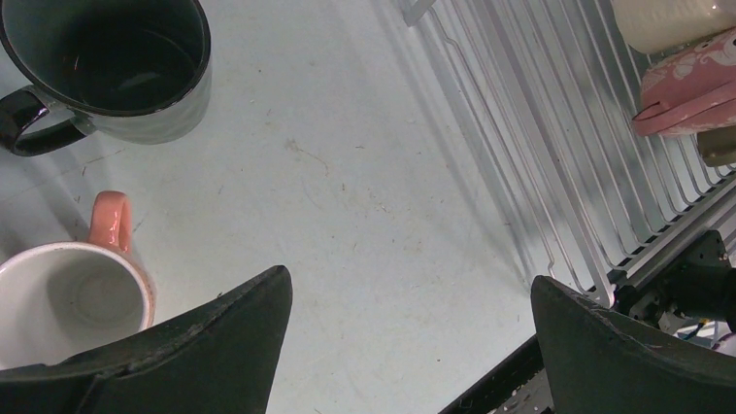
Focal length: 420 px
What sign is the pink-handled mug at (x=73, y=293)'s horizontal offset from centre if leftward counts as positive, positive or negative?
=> Positive.
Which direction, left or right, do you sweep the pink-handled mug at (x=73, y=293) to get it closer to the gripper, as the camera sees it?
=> Right.
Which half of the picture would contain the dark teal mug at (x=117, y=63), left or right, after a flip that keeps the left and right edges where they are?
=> Left.
